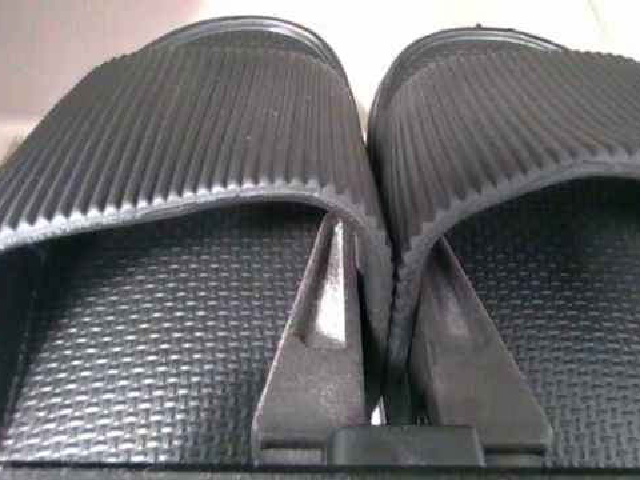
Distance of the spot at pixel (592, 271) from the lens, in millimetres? 146 millimetres
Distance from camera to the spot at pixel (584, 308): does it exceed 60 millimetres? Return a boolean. true
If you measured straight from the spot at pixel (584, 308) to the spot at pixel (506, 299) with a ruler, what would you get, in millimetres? 26 millimetres
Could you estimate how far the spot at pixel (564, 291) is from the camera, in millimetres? 146 millimetres
